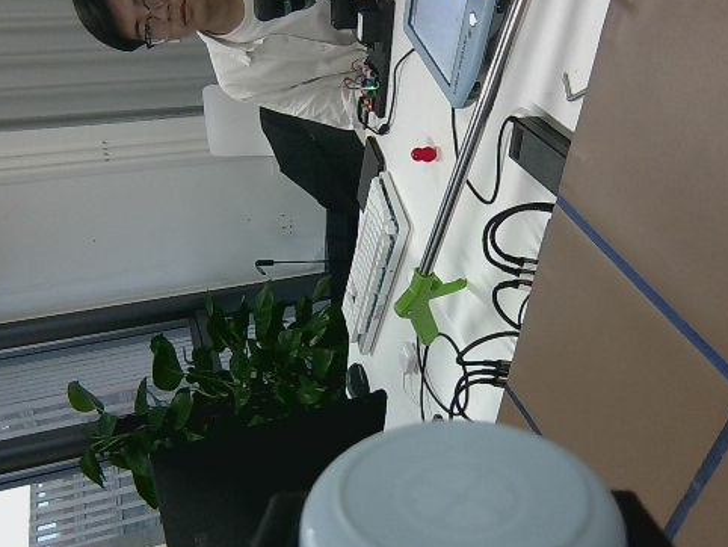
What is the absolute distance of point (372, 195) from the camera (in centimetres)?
126.1

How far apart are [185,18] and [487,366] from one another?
2.945 ft

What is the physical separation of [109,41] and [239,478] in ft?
2.808

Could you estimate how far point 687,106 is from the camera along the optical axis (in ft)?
1.484

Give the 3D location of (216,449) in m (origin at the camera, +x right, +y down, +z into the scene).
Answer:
(-0.186, 0.223, 0.903)

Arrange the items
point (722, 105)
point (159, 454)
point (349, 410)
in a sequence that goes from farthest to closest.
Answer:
point (349, 410) > point (159, 454) > point (722, 105)

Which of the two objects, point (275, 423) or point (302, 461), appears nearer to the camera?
point (275, 423)

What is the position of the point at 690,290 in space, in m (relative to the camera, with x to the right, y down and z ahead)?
(0.226, 0.012, 0.475)

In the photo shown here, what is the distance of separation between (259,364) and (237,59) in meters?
1.768

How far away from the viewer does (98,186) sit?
11.855 feet

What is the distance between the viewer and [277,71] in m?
1.497

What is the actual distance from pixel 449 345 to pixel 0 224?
317.3 cm

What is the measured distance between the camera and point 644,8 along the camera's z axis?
18.66 inches

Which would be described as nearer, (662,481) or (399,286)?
(662,481)

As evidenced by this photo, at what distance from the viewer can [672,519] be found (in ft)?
1.741

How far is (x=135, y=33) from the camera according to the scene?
1324 mm

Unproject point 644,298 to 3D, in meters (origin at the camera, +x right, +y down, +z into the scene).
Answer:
(0.213, 0.019, 0.524)

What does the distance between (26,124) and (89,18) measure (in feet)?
7.832

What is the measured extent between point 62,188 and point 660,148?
11.594ft

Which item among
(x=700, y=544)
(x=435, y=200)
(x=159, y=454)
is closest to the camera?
(x=700, y=544)

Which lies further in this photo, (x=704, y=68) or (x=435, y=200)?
(x=435, y=200)

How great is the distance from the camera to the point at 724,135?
42.8cm

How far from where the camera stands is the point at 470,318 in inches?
38.83
